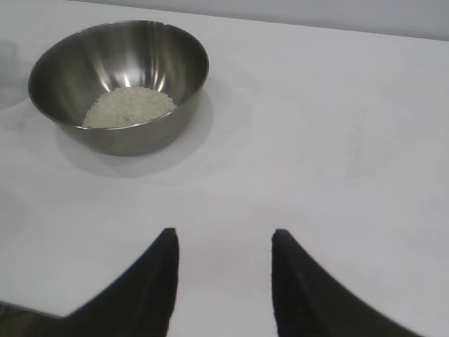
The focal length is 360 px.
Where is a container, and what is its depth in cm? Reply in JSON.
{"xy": [119, 85], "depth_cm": 47.2}
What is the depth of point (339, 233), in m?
0.34
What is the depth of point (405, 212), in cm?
36.0
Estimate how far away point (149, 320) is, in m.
0.08
